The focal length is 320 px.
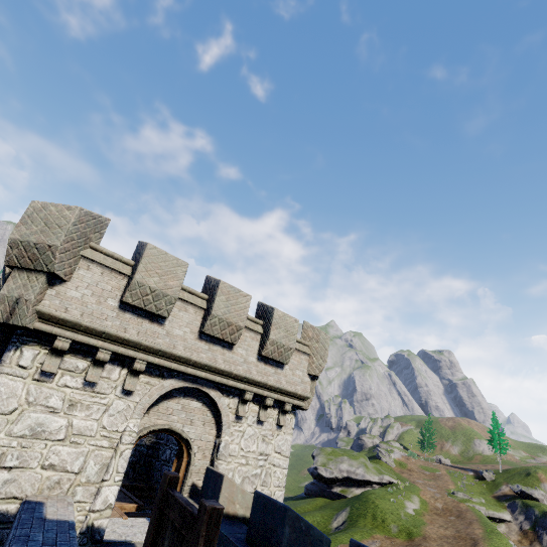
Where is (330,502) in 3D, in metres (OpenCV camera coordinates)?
(8.77, 35.26, 47.18)

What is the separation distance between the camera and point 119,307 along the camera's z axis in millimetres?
8847

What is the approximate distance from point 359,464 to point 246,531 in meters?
52.0

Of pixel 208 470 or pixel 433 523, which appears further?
pixel 433 523

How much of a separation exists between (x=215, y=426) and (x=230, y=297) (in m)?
4.42

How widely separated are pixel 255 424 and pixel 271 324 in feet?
12.0

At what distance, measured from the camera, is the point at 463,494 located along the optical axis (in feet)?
145

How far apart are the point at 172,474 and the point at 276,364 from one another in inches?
371

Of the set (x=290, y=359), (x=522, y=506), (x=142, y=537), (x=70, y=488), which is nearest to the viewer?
(x=70, y=488)

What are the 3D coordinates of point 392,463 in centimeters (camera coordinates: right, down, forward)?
(2214, 3581, 5786)

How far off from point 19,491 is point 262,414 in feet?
23.0

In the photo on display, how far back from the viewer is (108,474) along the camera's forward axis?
7.96 meters

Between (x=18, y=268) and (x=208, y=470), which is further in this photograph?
(x=208, y=470)

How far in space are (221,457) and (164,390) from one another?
2.95 meters

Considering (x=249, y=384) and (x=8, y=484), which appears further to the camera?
(x=249, y=384)

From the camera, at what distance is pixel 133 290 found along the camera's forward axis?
347 inches

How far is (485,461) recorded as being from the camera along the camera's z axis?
6808 cm

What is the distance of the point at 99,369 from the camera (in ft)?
27.8

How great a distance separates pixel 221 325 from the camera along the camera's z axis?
1039 cm

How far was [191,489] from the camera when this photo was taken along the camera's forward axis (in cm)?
967

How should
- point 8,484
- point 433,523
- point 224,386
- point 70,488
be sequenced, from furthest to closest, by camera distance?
1. point 433,523
2. point 224,386
3. point 70,488
4. point 8,484

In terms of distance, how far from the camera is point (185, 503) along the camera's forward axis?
2.43 meters

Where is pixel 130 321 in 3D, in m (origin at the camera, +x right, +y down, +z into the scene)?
(-4.00, 1.40, 8.95)
